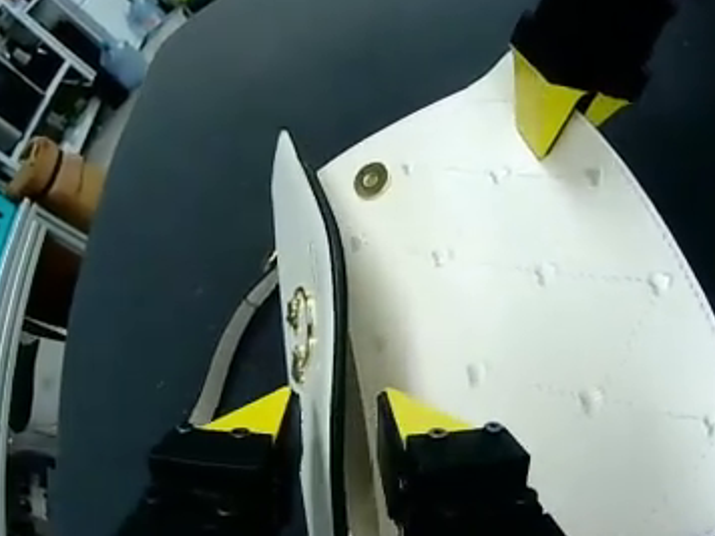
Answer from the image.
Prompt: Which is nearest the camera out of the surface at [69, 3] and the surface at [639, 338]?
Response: surface at [639, 338]

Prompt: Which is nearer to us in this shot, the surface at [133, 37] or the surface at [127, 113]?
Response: surface at [127, 113]

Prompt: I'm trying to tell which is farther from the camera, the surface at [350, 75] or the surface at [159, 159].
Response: surface at [159, 159]

